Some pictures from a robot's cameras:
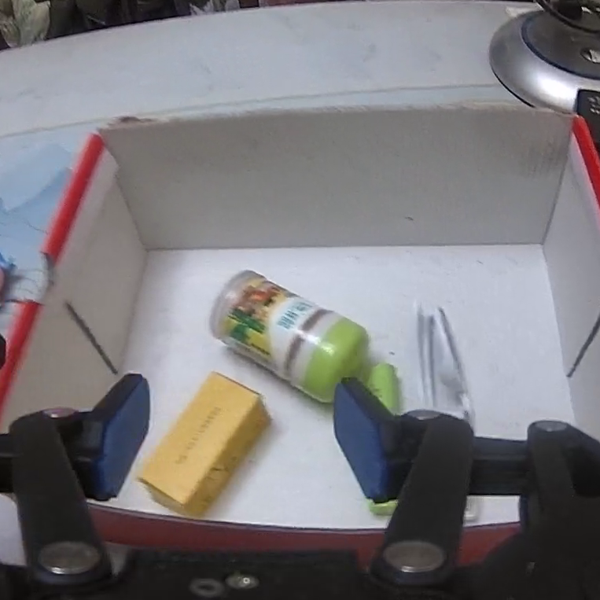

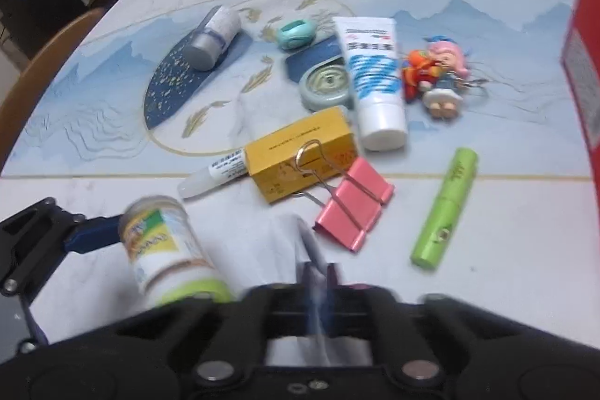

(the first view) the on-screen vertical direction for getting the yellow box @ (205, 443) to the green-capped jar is up
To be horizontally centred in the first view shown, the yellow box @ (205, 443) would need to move right.
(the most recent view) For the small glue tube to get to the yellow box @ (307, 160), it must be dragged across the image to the right.
